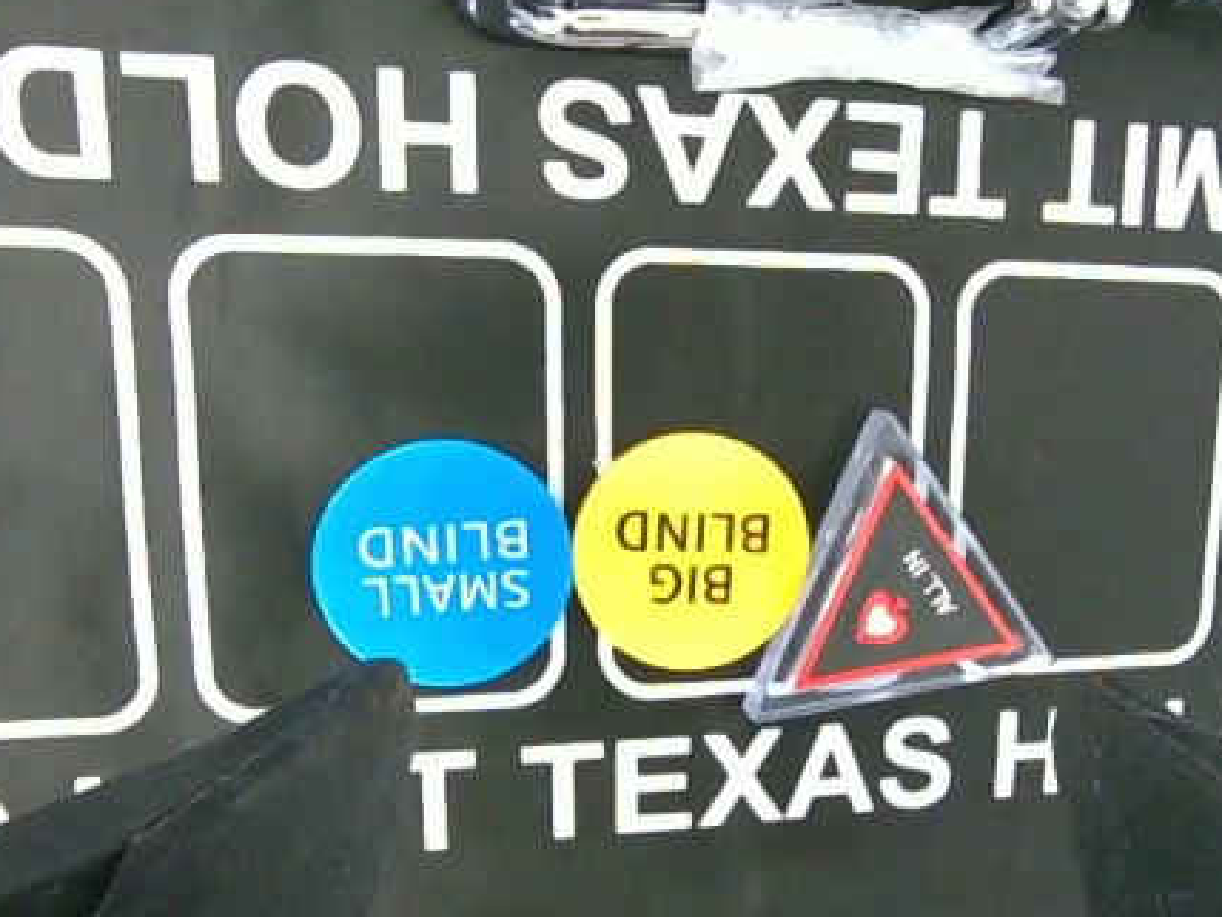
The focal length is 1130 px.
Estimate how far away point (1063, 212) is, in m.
0.246
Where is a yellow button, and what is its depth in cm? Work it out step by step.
Pixel: (693, 536)
Endpoints: (692, 434), (692, 670)
Size in pixels = 670 - 434 = 236 px
Physical size ≈ 5.0 cm
Depth = focal length · physical size / size in pixels = 1130 · 5.0 / 236 = 23.9 cm
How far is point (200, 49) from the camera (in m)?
0.198
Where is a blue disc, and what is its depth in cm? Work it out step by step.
Pixel: (440, 553)
Endpoints: (314, 563), (571, 563)
Size in pixels = 571 - 314 = 257 px
Physical size ≈ 4.9 cm
Depth = focal length · physical size / size in pixels = 1130 · 4.9 / 257 = 21.5 cm
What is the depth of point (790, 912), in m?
0.261
